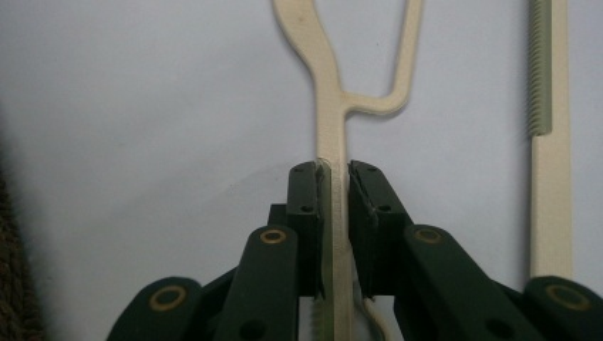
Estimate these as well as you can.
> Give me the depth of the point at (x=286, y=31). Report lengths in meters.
0.131 meters
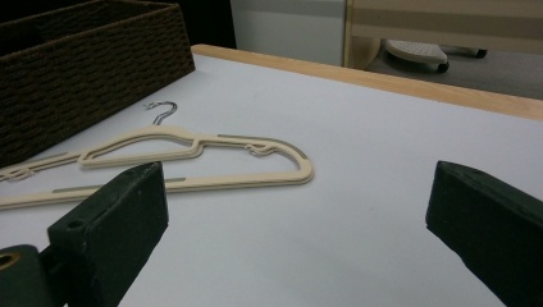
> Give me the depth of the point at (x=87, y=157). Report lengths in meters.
0.362 meters
